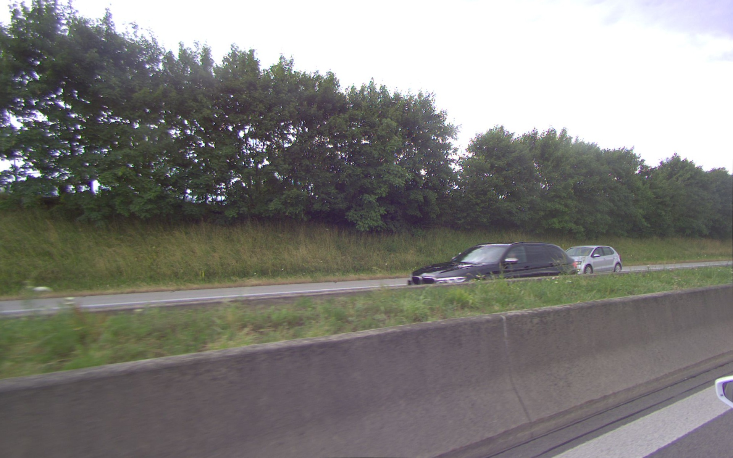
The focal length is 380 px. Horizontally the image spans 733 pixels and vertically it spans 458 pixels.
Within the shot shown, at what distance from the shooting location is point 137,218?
63.8 feet

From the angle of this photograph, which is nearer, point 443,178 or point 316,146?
point 316,146

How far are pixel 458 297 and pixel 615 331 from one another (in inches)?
63.6

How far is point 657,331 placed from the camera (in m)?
4.27

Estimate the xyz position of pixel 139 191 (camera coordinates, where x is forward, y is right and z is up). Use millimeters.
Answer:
(17497, -10694, 1811)

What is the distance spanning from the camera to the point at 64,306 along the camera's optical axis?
9.06 meters

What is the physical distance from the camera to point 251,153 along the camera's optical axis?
20.5m

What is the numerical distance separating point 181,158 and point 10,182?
6.83 m

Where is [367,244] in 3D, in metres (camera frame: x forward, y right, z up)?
(23.75, -0.12, -0.77)

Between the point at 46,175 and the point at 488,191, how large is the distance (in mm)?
26363

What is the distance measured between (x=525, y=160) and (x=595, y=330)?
3089 cm

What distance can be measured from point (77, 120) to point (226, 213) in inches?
302

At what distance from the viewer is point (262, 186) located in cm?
2352

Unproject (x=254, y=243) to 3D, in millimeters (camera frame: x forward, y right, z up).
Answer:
(20328, -6226, -602)

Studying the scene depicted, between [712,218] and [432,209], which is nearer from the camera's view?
[432,209]

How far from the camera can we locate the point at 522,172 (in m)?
31.7

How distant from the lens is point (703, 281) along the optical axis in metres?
5.71

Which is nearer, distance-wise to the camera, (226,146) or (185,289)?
(185,289)

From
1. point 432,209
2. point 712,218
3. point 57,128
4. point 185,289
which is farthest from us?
point 712,218

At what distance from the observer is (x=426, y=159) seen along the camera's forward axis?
85.8 ft

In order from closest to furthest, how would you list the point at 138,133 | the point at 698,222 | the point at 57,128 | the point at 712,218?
the point at 57,128 → the point at 138,133 → the point at 698,222 → the point at 712,218

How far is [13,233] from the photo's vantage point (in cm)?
1584

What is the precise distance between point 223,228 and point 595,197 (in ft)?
113
